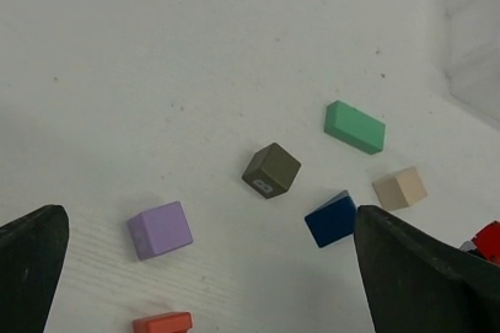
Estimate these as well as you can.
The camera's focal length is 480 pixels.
Suppose the camera sits at the origin with axes x right, y down, z forward. Where, in millimetres, is the green bar?
112, -31, 434
